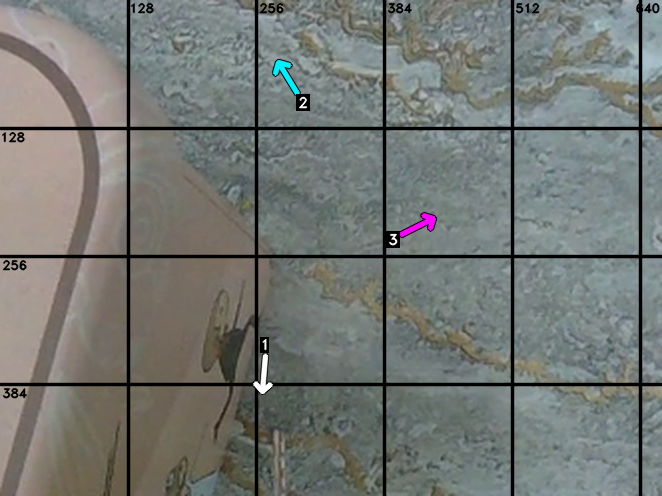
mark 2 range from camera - 158 mm
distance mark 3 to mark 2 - 44 mm
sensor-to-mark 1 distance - 147 mm
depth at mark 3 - 150 mm
